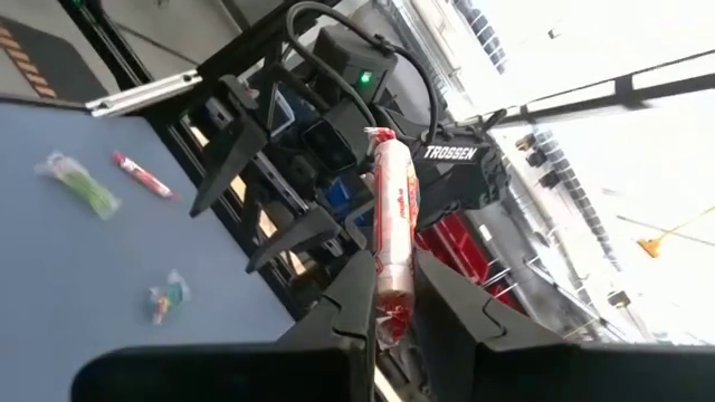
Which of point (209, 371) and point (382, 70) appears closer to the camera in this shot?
point (209, 371)

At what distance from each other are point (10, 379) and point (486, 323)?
0.29 metres

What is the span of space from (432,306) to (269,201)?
0.878 feet

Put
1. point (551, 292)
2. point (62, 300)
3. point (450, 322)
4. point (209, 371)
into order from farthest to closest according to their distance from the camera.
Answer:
1. point (551, 292)
2. point (62, 300)
3. point (450, 322)
4. point (209, 371)

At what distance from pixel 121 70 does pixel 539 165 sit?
452.8 centimetres

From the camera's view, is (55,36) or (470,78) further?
(470,78)

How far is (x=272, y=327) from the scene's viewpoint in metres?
0.50

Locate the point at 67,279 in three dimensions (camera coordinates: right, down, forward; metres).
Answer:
(-0.231, 0.061, 0.283)

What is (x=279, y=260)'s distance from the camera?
24.22 inches

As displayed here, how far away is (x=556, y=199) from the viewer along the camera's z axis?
4.27 meters

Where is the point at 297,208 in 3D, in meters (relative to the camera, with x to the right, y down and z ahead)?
(-0.053, 0.005, 0.307)

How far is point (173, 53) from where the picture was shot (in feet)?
11.08

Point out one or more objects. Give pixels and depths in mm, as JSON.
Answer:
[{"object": "pink-white stick", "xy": [393, 223], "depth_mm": 110}]

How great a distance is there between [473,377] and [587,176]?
15.909 ft

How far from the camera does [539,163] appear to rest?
4305 mm

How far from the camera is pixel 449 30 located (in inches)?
157.57

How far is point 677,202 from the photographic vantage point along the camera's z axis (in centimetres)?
328.5

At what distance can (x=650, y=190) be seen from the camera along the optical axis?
3486mm
